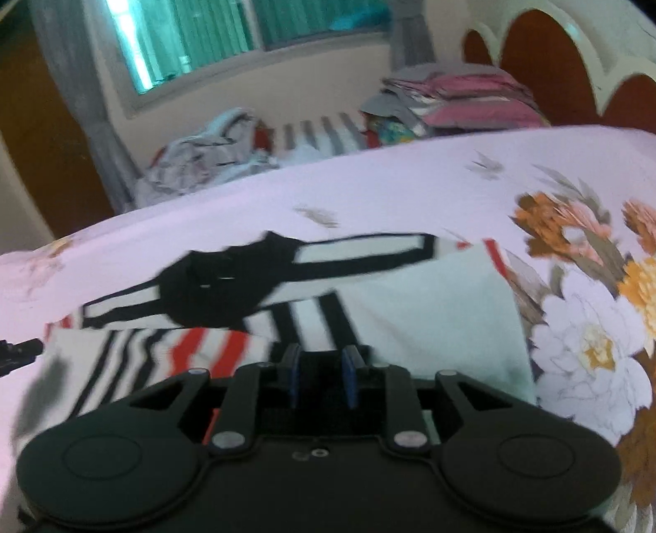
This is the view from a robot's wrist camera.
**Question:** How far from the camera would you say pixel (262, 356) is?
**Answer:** 20.4 centimeters

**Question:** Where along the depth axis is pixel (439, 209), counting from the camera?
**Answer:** 30.4 centimeters

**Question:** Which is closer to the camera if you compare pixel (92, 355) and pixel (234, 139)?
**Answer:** Pixel (92, 355)

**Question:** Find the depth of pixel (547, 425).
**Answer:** 5.1 centimeters

